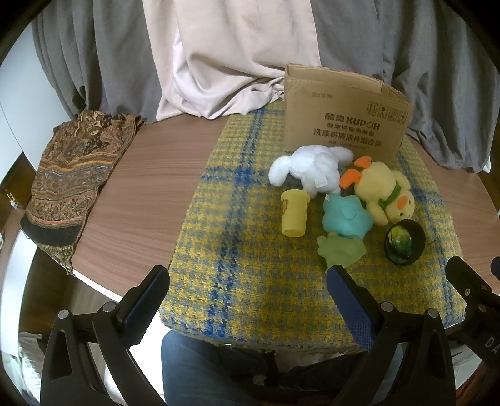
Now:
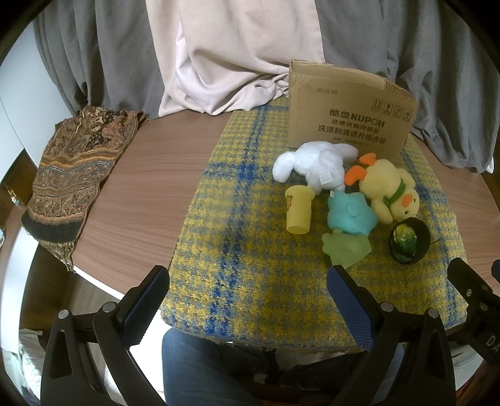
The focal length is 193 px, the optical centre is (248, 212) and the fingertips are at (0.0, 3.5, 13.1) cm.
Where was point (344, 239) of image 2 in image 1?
[339, 242]
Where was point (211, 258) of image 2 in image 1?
[209, 262]
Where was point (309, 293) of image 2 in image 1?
[305, 295]
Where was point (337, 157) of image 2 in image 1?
[332, 161]
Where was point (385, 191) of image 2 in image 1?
[380, 194]
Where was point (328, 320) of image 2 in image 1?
[324, 321]
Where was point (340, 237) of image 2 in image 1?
[336, 240]
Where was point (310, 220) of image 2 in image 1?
[306, 223]
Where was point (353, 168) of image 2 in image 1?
[349, 171]
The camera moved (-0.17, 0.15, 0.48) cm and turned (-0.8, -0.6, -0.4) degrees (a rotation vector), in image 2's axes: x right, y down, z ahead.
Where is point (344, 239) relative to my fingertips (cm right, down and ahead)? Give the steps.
Same point in image 1: (339, 242)
Lens distortion: small
Without the rotation = (339, 242) rotated by (0.8, 0.6, 0.4) degrees = (341, 240)
Parallax in x = 341 - 344 = -3 px, too small to triangulate
Estimated depth ≈ 20.0 cm
Right of the camera ≈ 11.0 cm
Down from the camera ≈ 3.2 cm
Offset = (right, down, depth) - fingertips = (11.0, 3.2, 20.0) - (0.0, 3.5, 13.1) = (11.0, -0.3, 6.9) cm
Between the fingers? no
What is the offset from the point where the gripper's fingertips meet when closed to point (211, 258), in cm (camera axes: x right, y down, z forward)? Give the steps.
Same point in image 1: (209, 262)
Lens distortion: small
Without the rotation = (209, 262) rotated by (0.8, 0.6, 0.4) degrees = (211, 259)
Parallax in y = 259 - 258 = 1 px, too small to triangulate
Estimated depth ≈ 24.0 cm
Right of the camera ≈ -4.7 cm
Down from the camera ≈ 6.0 cm
Offset = (right, down, depth) - fingertips = (-4.7, 6.0, 24.0) - (0.0, 3.5, 13.1) = (-4.7, 2.5, 10.9) cm
Between the fingers? no
